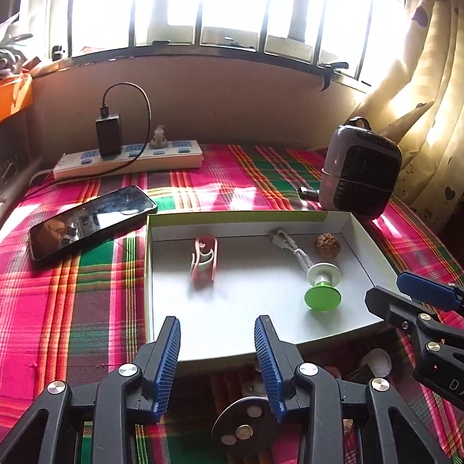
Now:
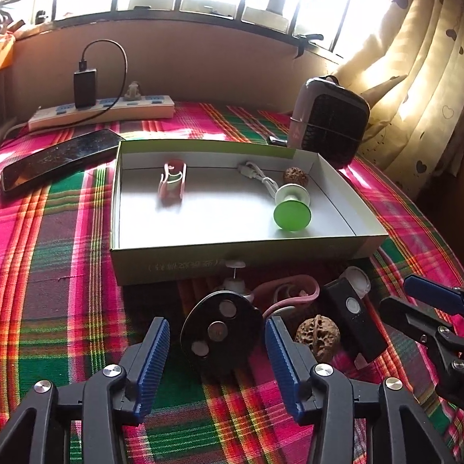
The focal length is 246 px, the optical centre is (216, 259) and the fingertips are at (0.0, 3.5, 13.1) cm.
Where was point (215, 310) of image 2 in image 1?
[243, 412]
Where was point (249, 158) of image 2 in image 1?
[280, 225]
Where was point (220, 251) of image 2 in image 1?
[251, 358]
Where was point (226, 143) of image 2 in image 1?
[256, 212]
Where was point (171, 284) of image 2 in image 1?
[205, 379]
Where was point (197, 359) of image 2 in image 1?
[225, 447]
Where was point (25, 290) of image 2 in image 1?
[65, 373]
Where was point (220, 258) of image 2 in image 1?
[250, 360]
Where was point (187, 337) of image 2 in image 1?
[218, 433]
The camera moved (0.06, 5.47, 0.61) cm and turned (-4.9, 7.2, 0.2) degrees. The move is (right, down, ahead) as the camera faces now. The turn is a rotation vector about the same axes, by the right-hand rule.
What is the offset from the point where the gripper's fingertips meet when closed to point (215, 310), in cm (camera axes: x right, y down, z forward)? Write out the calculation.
Match in image 1: (243, 412)
Lens distortion: too large to triangulate
Depth by eye ≈ 13.0 cm
Right of the camera = (x − centre x) × depth / focal length = (215 − 216) × 13.0 / 246 = -0.1 cm
Down from the camera = (y − centre y) × depth / focal length = (310 − 259) × 13.0 / 246 = 2.7 cm
From the fingertips = (right, down, depth) − fingertips = (-0.1, 2.7, 13.0) − (0.0, 3.5, 13.1) = (-0.1, -0.8, -0.1) cm
Between the fingers? yes
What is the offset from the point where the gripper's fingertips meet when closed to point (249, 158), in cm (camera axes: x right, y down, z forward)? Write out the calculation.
Match in image 1: (280, 225)
Lens distortion: too large to triangulate
Depth by eye ≈ 26.3 cm
Right of the camera ≈ 3.7 cm
Down from the camera ≈ -11.6 cm
From the fingertips = (right, down, depth) − fingertips = (3.7, -11.6, 26.3) − (0.0, 3.5, 13.1) = (3.7, -15.1, 13.2) cm
Between the fingers? no
